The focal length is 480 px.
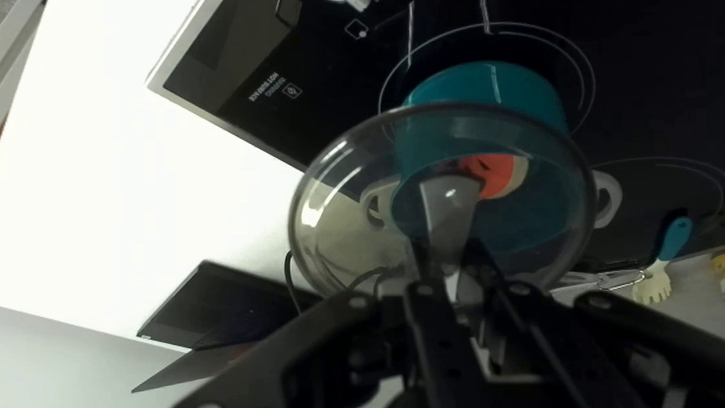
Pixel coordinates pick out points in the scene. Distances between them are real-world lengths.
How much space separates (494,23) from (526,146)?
0.144m

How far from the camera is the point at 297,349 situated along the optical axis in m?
0.101

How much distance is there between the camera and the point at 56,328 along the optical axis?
34.51 inches

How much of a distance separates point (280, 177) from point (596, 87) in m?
0.255

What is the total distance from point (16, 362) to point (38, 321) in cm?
7.5

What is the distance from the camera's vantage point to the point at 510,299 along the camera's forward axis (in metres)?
0.123

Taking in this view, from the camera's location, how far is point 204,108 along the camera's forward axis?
0.349 m

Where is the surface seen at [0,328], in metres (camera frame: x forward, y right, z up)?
(0.825, -0.634, -0.219)

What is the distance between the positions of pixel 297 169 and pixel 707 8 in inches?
11.40

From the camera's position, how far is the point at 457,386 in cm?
8.4

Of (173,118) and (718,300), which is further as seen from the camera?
(718,300)

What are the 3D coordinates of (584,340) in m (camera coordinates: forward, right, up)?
(0.099, 0.046, -0.028)

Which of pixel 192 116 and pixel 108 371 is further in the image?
pixel 108 371

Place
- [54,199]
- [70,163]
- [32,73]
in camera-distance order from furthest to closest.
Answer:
[54,199]
[70,163]
[32,73]

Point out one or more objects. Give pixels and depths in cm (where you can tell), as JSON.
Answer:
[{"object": "countertop", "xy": [105, 188], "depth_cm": 45.9}, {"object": "glass lid", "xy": [378, 168]}]

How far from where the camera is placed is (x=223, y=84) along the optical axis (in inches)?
12.97

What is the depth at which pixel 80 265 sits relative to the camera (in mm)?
619

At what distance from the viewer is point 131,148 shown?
0.403 metres
